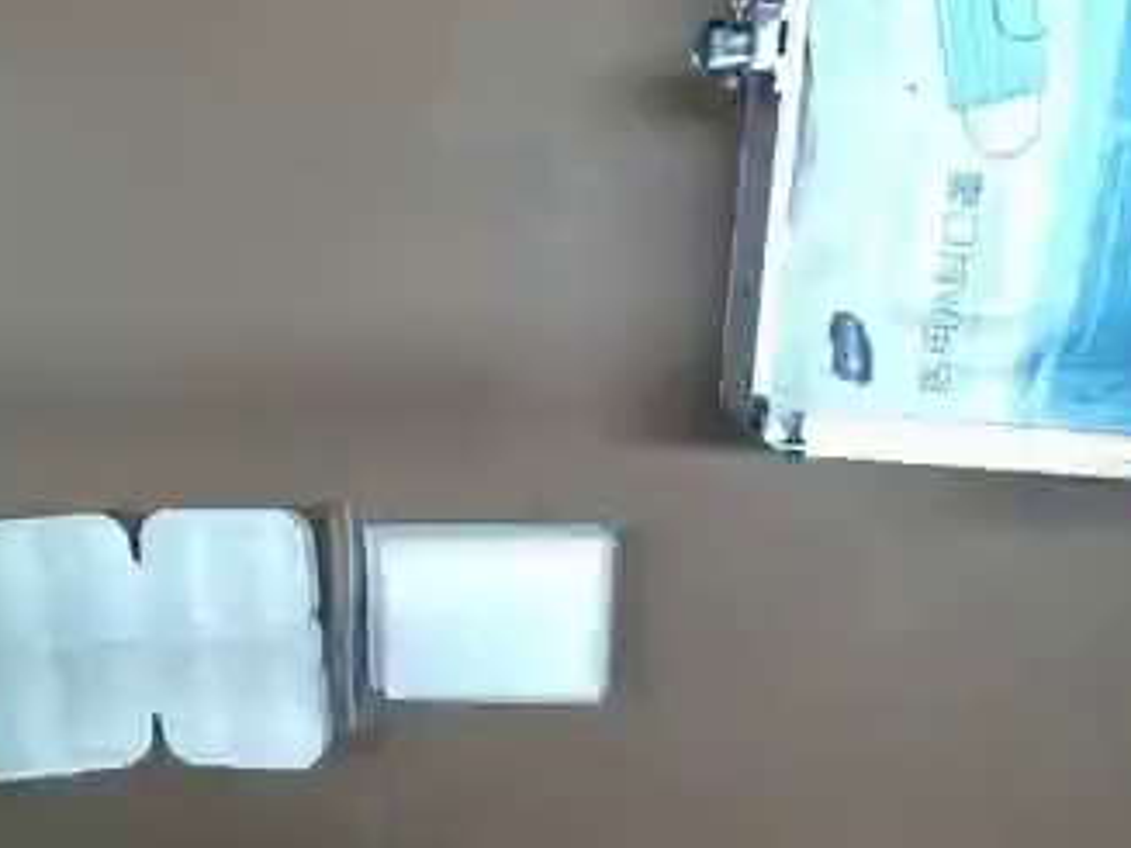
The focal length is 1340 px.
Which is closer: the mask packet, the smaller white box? mask packet
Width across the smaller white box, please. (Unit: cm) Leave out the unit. 9.8
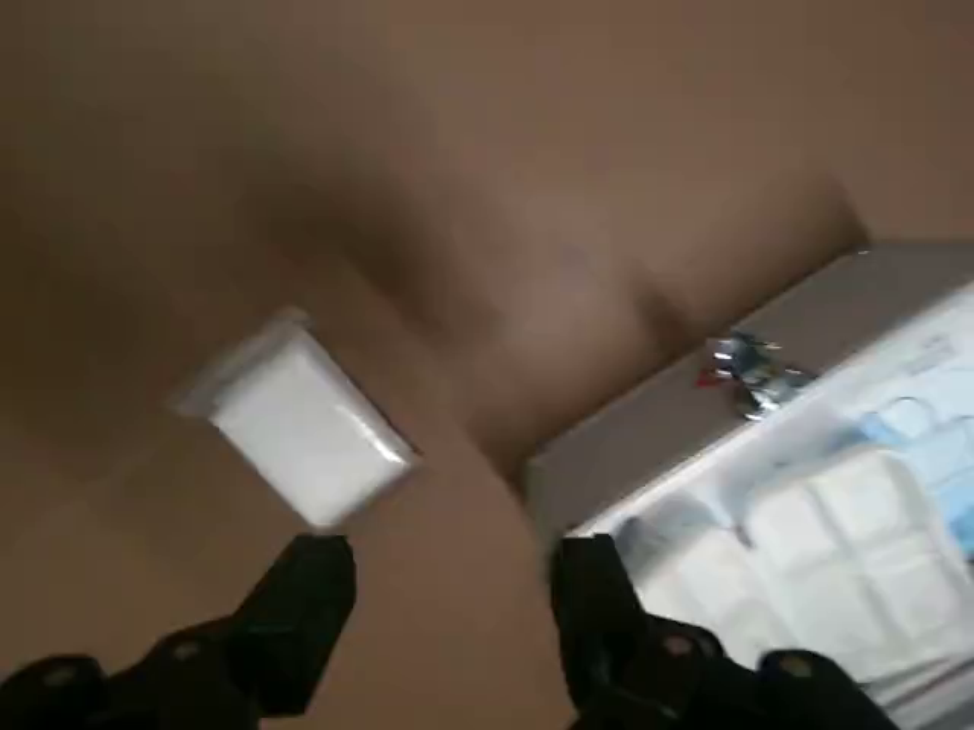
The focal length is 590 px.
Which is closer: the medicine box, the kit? kit
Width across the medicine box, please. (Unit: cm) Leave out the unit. 7.3
